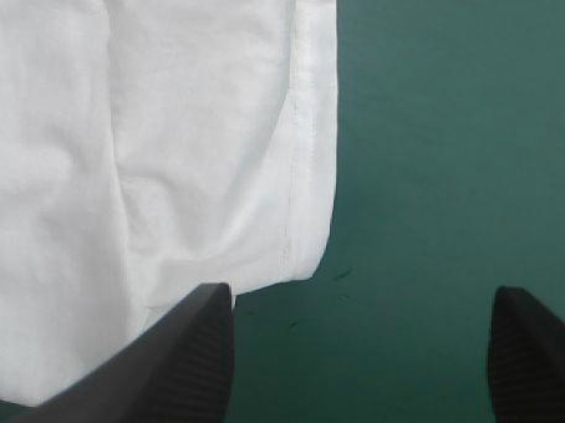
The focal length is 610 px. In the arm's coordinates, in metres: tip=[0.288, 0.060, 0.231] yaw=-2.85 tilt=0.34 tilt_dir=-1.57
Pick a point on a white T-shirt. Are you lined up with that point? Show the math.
White T-shirt: pixel (148, 81)
Where the gripper would land: (323, 228)
Offset right in the picture: about -0.074 m
Offset up in the picture: about 0.061 m
Picture right, in the arm's axes = (cos(yaw), sin(yaw)) = (cos(-2.85), sin(-2.85)) = (-0.958, -0.287)
Picture up, in the arm's axes = (-sin(yaw), cos(yaw)) = (0.287, -0.958)
Move = offset right * picture right + offset up * picture up = -0.074 * (-0.958, -0.287) + 0.061 * (0.287, -0.958) = (0.088, -0.037) m
Target = tip + move = (0.288, 0.060) + (0.088, -0.037) = (0.376, 0.023) m
Length of the move = sqrt(0.088^2 + (-0.037)^2) = 0.095 m
Lined up (within 0.02 m)? 0.095 >= 0.02, so no
